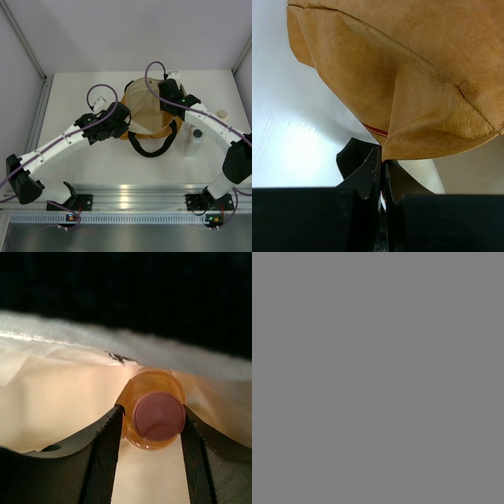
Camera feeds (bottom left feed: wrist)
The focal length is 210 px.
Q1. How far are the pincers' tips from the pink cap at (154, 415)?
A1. 3.3 cm

